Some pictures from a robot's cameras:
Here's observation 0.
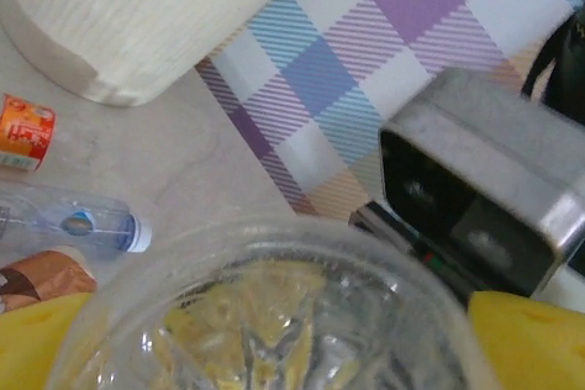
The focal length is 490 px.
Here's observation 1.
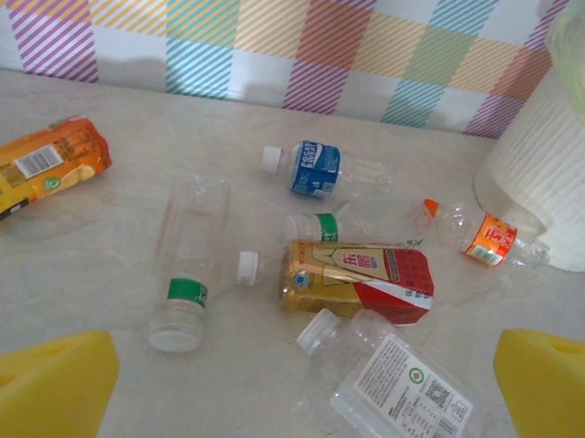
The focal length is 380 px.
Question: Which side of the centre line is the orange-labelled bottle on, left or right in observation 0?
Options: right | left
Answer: left

